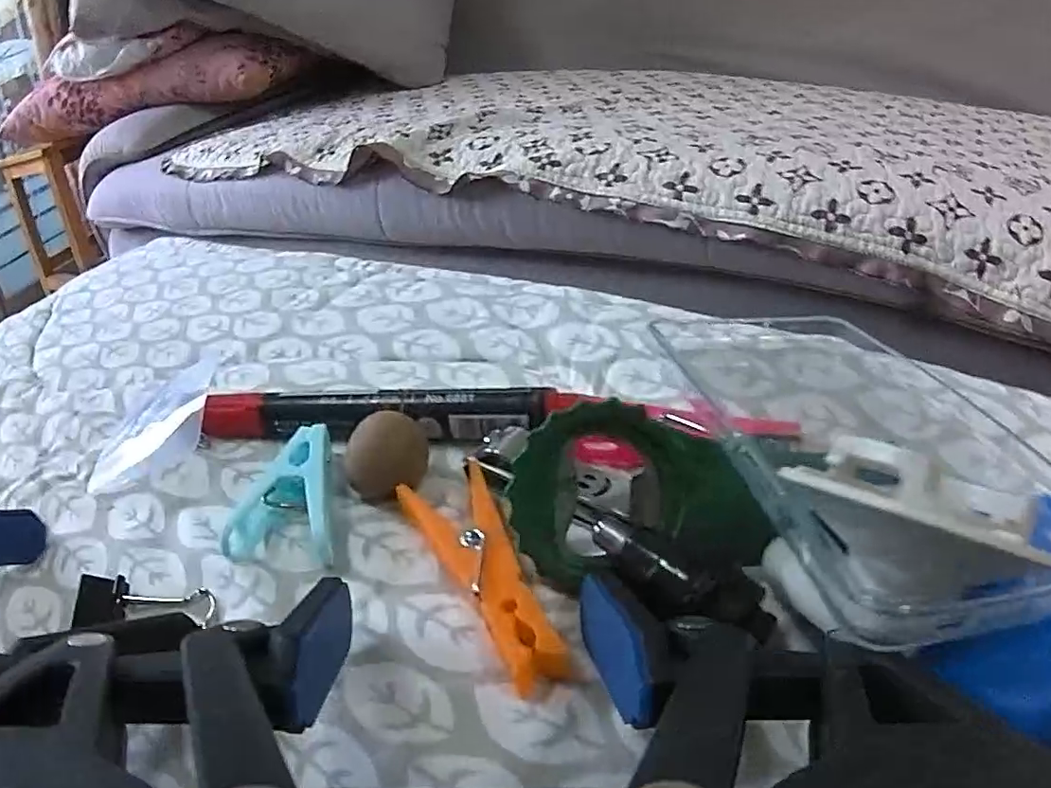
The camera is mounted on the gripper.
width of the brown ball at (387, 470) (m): 0.025
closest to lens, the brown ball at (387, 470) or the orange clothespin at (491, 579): orange clothespin
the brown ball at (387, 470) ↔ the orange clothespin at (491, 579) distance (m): 0.049
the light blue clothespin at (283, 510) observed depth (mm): 199
